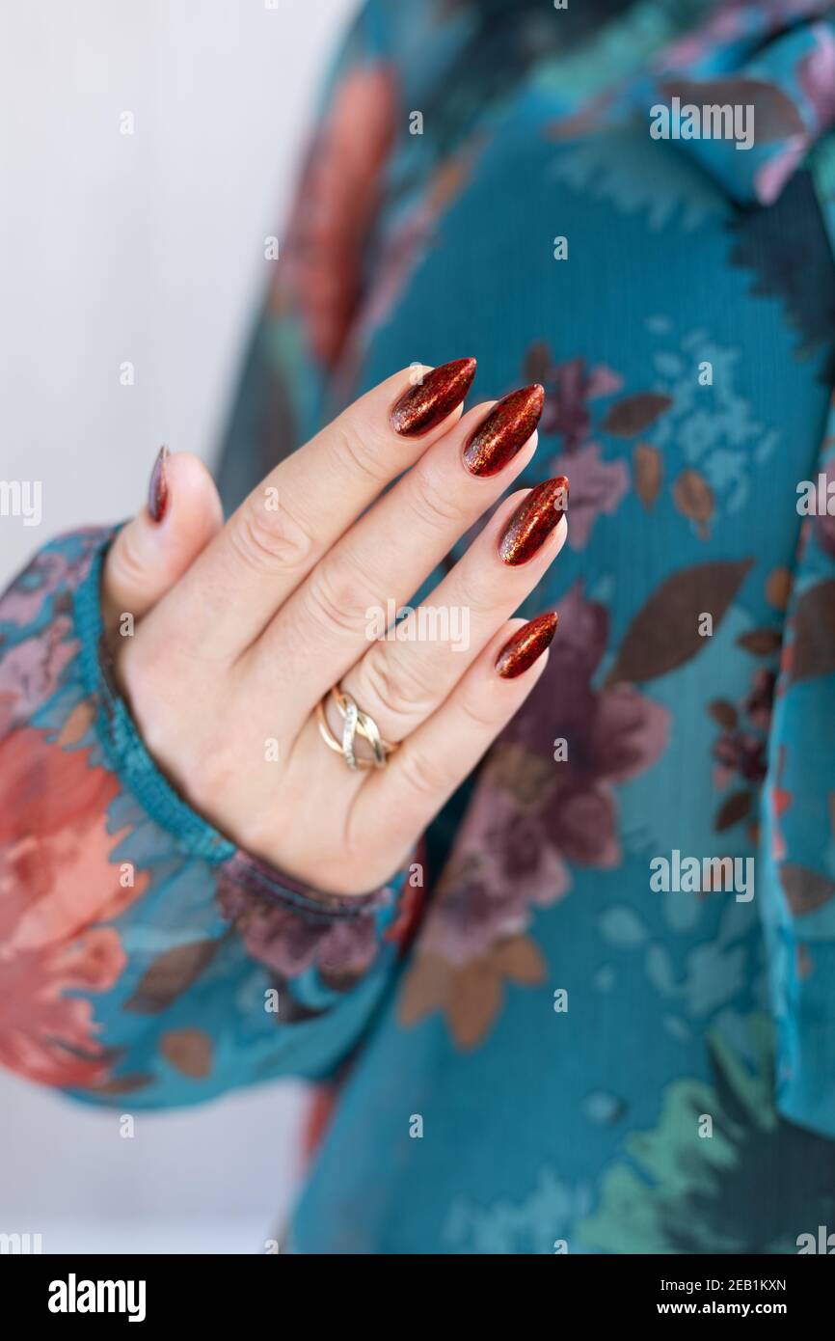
I want to know how far the gold ring is from the camera. About 350 millimetres.
Report the point-to-point distance between the gold ring at (353, 731) and the spot at pixel (711, 480). About 108 millimetres.
Compute the depth of the spot at pixel (465, 885) in camera coordinates. About 391 millimetres.
What is the distance between the camera and the spot at pixel (450, 512)? About 325 millimetres.
What's the distance from my viewpoint to the spot at pixel (711, 480)? About 367 millimetres.
Give me the depth of the spot at pixel (367, 429). About 322 millimetres.
The spot at pixel (450, 512) and the spot at pixel (367, 429): distance? About 25 millimetres.
